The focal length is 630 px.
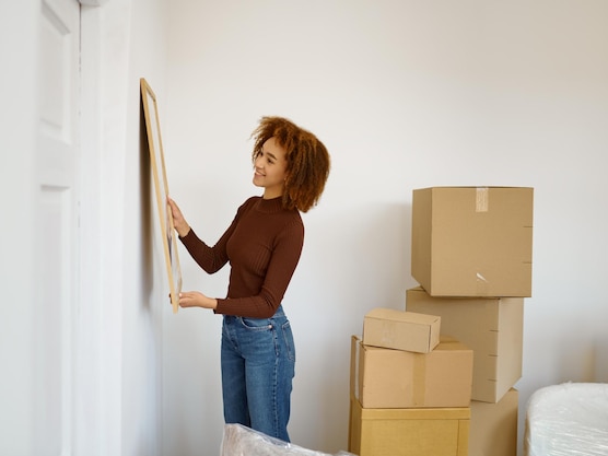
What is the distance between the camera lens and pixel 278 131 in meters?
2.00

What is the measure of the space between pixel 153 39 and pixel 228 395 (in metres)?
1.23

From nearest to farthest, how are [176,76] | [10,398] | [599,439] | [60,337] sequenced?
[10,398] → [60,337] → [599,439] → [176,76]

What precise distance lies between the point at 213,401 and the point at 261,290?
40.7 inches

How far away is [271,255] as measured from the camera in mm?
1983

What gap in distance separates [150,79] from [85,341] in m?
0.95

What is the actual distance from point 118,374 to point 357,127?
1.56 m

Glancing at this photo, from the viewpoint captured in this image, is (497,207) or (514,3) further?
(514,3)

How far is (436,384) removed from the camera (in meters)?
2.14

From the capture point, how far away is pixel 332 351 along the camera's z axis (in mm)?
2817

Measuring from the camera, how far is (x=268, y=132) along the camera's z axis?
2.07 m

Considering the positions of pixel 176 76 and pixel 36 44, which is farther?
pixel 176 76

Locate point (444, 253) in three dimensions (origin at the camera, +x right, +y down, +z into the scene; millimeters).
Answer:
(494, 88, 2218)

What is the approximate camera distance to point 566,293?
2904 mm

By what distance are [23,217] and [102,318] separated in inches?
25.6

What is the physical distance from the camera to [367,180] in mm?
2786

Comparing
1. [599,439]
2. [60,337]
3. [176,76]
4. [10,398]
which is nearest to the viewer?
[10,398]

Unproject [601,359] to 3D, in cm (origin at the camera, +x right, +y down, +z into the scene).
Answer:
(139, 61, 294)

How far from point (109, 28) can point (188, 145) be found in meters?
1.11

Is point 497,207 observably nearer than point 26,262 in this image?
No

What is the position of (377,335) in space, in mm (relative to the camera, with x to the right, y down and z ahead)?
(251, 364, 2141)

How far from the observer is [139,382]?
2.01m

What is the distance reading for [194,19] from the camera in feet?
8.72
